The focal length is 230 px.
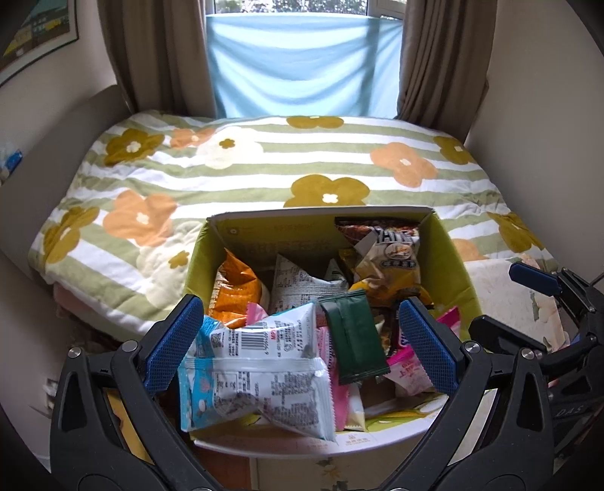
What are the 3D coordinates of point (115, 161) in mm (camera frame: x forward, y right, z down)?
(736, -812, -300)

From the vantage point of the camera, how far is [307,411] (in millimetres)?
122

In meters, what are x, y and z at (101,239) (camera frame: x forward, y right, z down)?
(0.479, -0.570, 0.027)

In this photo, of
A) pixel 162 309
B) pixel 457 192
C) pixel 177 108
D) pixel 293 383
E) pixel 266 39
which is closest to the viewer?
pixel 293 383

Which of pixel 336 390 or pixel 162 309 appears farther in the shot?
pixel 162 309

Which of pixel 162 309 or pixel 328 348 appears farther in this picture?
pixel 162 309

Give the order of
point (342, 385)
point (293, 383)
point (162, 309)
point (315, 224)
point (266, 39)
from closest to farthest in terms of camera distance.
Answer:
point (293, 383), point (342, 385), point (315, 224), point (162, 309), point (266, 39)

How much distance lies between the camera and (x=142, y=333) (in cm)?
43.0

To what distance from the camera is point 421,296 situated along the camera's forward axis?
0.240 metres

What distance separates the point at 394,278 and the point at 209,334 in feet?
0.636

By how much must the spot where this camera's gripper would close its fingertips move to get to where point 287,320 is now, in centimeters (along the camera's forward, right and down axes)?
(3.2, -1.0, 3.2)

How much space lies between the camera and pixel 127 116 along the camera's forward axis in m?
0.947

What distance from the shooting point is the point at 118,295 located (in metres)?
0.439

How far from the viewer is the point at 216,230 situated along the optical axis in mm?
278

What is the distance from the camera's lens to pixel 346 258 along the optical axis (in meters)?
0.313

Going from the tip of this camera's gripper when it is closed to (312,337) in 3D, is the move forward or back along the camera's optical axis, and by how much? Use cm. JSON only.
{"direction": "forward", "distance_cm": 3.0}

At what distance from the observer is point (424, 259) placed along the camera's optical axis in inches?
11.74

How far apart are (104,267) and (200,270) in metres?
0.463

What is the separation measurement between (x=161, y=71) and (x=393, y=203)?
1.400 metres

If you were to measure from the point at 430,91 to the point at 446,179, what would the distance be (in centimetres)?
63.1

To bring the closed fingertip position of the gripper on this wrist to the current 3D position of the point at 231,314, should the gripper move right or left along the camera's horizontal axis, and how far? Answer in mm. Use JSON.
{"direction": "left", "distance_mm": 74}

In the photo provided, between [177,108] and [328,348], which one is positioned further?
[177,108]

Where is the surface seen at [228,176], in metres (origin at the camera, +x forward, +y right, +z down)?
(0.800, -0.267, -0.194)

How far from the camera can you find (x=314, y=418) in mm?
121

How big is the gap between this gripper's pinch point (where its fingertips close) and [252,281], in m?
0.134

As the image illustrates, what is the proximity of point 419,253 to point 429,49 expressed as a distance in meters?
1.187

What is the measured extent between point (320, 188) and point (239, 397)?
27.36 inches
